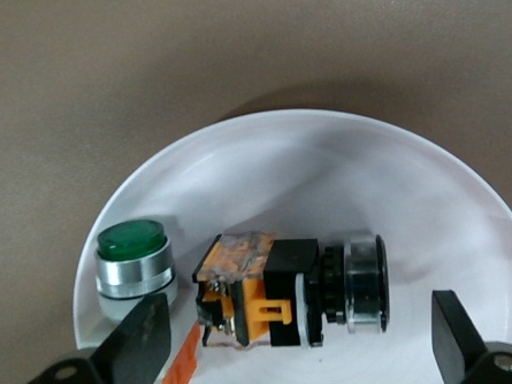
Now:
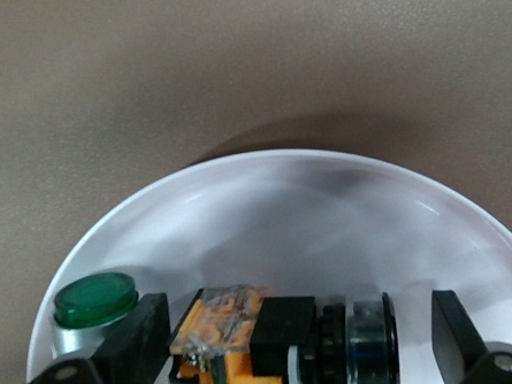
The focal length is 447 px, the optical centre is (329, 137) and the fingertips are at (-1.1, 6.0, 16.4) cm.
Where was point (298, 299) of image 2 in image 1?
[303, 241]
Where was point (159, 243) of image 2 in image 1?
[183, 194]
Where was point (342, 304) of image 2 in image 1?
[341, 245]
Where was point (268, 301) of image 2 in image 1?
[278, 243]
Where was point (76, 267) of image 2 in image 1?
[112, 215]
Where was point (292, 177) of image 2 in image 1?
[299, 136]
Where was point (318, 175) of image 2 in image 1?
[321, 134]
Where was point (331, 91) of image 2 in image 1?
[332, 60]
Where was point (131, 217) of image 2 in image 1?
[159, 172]
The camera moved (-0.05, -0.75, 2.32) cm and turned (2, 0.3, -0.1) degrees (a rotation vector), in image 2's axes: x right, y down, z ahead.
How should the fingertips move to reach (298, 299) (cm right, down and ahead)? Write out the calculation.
In image 1: (303, 241)
Lens distortion: small
With the camera's turn undone = (303, 241) rotated by (-2, -0.3, 0.1) degrees = (300, 258)
Disparity in y = 258 - 299 = -41 px
Pixels from centre = 258 - 137 = 121 px
Depth = (focal length × move down - pixels from centre × move ahead) / disparity = (447 × (-0.75) - 121 × 2.32) / (-41) = (-335.25 - 280.72) / (-41) = -615.97 / (-41) = 15.0 cm
Right of the camera = (x - centre x) × depth / focal length = (298 - 329) × 15.0 / 447 = -1.0 cm
Down from the camera = (y - centre y) × depth / focal length = (299 - 137) × 15.0 / 447 = 5.4 cm
Offset = (right, down, depth) - fingertips = (-1.0, 5.4, 15.0) - (-1.1, 6.0, 16.4) = (0.1, -0.6, -1.4) cm
Between the fingers? yes
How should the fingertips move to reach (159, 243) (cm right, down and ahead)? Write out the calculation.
In image 1: (183, 194)
Lens distortion: small
With the camera's turn undone = (183, 194) rotated by (-2, -0.3, 0.1) degrees = (180, 210)
Disparity in y = 210 - 243 = -33 px
Pixels from centre = 210 - 137 = 73 px
Depth = (focal length × move down - pixels from centre × move ahead) / disparity = (447 × (-0.75) - 73 × 2.32) / (-33) = (-335.25 - 169.36) / (-33) = -504.61 / (-33) = 15.3 cm
Right of the camera = (x - centre x) × depth / focal length = (159 - 329) × 15.3 / 447 = -5.8 cm
Down from the camera = (y - centre y) × depth / focal length = (243 - 137) × 15.3 / 447 = 3.6 cm
Offset = (right, down, depth) - fingertips = (-5.8, 3.6, 15.3) - (-1.1, 6.0, 16.4) = (-4.7, -2.4, -1.1) cm
Between the fingers? no
